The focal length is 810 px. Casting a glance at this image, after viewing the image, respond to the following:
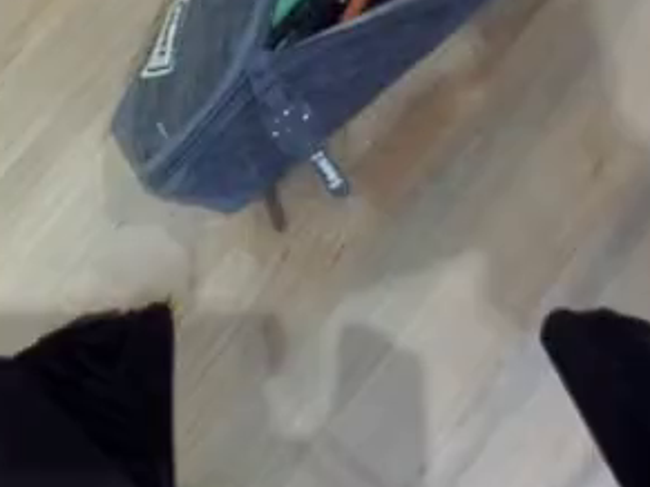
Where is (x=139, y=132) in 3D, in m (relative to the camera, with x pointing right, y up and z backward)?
(-0.083, 0.050, -0.359)

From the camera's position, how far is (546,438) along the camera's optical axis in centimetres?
41.9

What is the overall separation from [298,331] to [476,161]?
0.423 feet

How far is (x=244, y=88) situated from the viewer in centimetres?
32.2

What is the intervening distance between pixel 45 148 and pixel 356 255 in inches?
6.36

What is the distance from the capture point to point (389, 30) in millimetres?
347

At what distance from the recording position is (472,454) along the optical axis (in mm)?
407

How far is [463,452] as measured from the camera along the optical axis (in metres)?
0.41

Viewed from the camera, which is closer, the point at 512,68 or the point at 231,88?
the point at 231,88

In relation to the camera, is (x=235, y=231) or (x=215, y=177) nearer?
(x=215, y=177)

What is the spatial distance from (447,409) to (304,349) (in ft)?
0.25

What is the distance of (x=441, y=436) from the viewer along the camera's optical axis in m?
0.41

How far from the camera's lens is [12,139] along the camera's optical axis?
14.83 inches

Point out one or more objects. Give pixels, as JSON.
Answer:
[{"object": "pencil pouch", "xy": [340, 23]}]

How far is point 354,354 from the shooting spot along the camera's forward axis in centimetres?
40.2

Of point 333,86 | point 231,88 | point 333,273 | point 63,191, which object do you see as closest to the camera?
point 231,88

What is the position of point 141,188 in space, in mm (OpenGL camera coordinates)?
(-89, 27, -389)

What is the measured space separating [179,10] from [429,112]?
145mm
